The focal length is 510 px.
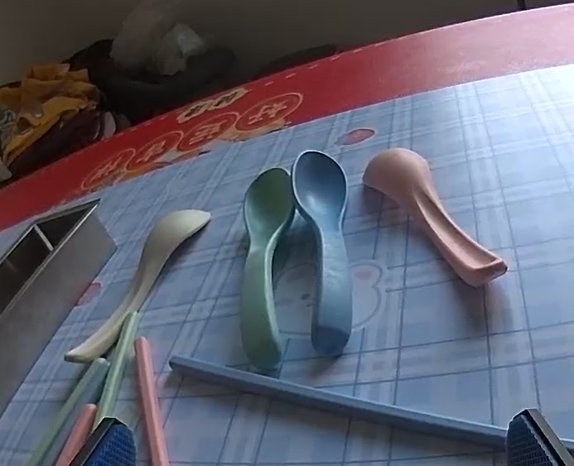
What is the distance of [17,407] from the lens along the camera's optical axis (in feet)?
0.867

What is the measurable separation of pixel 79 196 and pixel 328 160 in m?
0.359

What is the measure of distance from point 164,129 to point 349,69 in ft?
0.805

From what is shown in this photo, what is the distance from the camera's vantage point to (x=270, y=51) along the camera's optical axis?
1.307 m

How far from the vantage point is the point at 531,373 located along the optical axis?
156mm

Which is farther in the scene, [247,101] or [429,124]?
[247,101]

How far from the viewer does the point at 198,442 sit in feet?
0.631

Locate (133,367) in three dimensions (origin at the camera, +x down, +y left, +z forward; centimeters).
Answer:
(6.8, 8.0, 25.0)

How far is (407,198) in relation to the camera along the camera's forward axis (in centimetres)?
25.7

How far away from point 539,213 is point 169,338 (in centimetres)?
19.6

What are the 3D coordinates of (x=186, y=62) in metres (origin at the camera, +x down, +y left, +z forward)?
(-0.406, 0.238, 1.153)

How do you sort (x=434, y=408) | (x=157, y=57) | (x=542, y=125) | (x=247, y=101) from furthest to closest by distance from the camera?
(x=157, y=57), (x=247, y=101), (x=542, y=125), (x=434, y=408)

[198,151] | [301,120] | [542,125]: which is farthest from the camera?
[198,151]

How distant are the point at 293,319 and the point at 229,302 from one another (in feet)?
0.149

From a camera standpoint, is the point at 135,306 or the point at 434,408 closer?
the point at 434,408

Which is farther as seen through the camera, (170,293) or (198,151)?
(198,151)

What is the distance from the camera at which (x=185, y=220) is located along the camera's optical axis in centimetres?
33.2

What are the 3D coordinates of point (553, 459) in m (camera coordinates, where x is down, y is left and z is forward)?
(0.042, -0.051, 0.081)

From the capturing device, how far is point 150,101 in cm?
110.8

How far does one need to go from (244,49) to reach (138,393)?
1.227m

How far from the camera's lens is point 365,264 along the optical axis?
24.4 cm

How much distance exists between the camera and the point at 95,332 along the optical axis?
27.6 cm

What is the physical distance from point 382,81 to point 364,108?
0.057 meters
